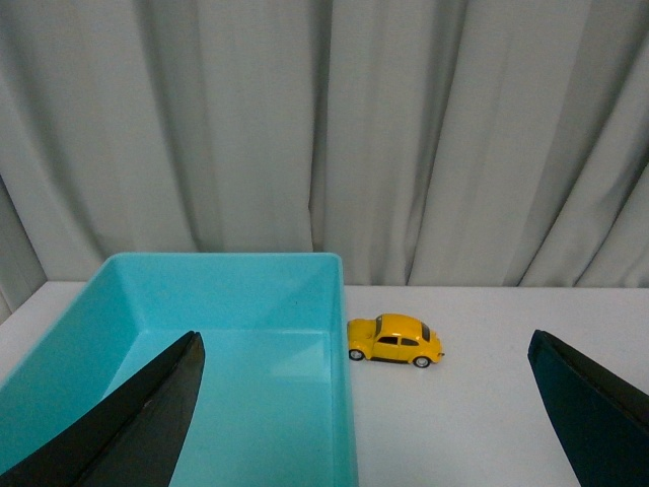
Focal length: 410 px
- left or right to line up w/ the toy @ (395, 340)?
- Confirmed: right.
- i need the depth for the toy @ (395, 340)
[centimetres]
- The toy @ (395, 340) sits about 41.3 centimeters away.
